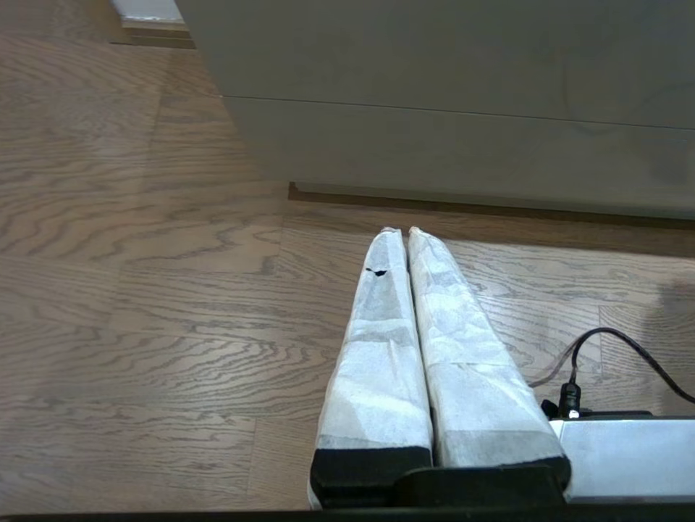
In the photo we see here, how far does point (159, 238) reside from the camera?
949 millimetres

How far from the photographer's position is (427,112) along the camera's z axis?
61.7 centimetres

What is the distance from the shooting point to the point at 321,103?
62.3cm

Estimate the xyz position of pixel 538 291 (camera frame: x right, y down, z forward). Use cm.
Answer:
(36.8, 5.8, 89.4)

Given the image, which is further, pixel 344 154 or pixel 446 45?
pixel 344 154

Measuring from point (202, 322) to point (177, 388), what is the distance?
12.4 cm

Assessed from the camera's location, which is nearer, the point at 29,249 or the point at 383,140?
the point at 383,140

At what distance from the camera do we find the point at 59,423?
0.855 m

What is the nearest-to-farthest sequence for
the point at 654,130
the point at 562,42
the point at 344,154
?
the point at 562,42 → the point at 654,130 → the point at 344,154

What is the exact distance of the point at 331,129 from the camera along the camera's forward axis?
68.7 cm

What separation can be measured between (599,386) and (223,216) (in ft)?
2.579

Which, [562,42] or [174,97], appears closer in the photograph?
[562,42]

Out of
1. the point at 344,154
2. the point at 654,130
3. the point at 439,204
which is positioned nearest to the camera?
the point at 654,130

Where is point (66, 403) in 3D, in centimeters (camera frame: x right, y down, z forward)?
(-50.7, 25.8, 86.4)

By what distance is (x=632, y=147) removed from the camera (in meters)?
0.646

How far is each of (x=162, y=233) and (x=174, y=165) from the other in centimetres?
14.9

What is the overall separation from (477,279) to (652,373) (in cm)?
36.0

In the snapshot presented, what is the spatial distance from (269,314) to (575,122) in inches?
23.70

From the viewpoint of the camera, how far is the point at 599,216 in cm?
93.2

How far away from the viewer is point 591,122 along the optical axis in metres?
0.599

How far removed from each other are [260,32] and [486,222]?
23.22 inches

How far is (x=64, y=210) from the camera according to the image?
3.188 feet

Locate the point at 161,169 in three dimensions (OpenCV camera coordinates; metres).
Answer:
(-0.385, -0.189, 0.993)
